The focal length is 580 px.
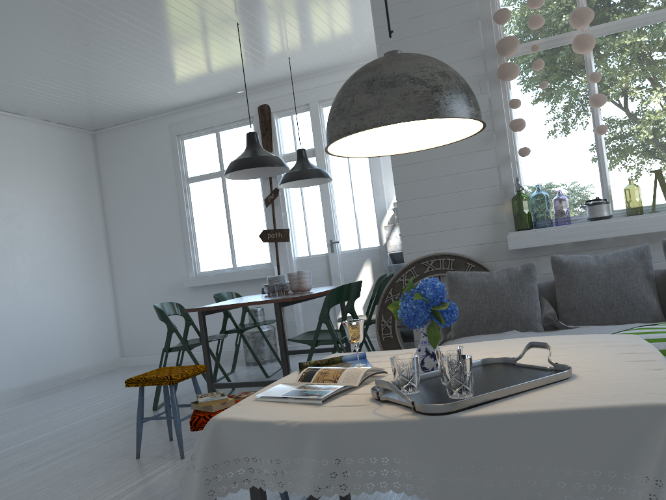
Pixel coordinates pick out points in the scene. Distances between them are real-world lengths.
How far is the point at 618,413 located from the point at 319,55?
20.5ft

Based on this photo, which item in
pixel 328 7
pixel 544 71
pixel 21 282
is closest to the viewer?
pixel 544 71

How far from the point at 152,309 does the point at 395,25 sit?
574 centimetres

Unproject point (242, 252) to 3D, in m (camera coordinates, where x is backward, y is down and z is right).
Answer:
(-8.17, -0.12, -1.28)

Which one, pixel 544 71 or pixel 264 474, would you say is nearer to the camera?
pixel 264 474

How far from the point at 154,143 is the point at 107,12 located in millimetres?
3452

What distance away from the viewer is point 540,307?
398 cm

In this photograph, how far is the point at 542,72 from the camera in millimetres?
4483

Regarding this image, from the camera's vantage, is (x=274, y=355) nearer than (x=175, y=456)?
No

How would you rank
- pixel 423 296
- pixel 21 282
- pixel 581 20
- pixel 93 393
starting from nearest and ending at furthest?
pixel 423 296 < pixel 581 20 < pixel 93 393 < pixel 21 282

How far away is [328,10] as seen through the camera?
18.9ft

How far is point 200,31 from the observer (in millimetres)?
5870

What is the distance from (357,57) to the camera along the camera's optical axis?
7210mm

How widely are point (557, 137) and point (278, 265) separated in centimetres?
416

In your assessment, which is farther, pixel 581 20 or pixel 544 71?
pixel 544 71

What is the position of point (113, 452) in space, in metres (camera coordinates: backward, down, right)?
(-4.21, 1.40, -1.60)

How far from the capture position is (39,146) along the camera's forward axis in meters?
7.98

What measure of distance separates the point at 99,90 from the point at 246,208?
2.37 metres

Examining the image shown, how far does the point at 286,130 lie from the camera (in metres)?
7.86

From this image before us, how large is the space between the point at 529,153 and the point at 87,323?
6.69 m

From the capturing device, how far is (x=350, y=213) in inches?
298

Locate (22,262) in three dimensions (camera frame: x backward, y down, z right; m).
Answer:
(-7.50, 0.03, -4.04)

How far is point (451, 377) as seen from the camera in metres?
1.69
